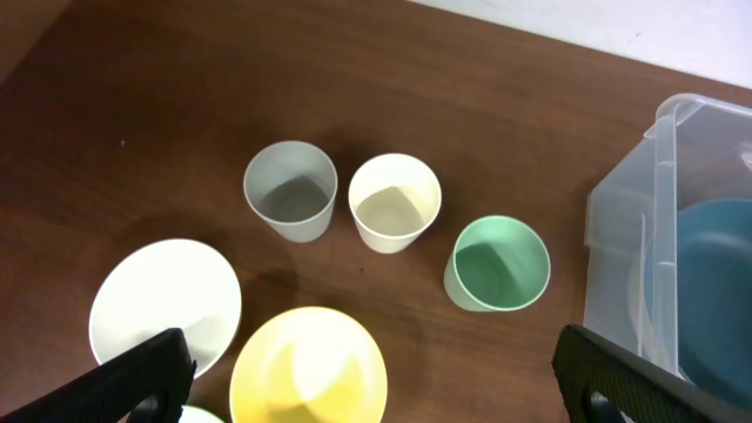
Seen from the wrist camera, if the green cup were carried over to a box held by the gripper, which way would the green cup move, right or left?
left
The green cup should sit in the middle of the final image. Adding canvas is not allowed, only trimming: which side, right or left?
left
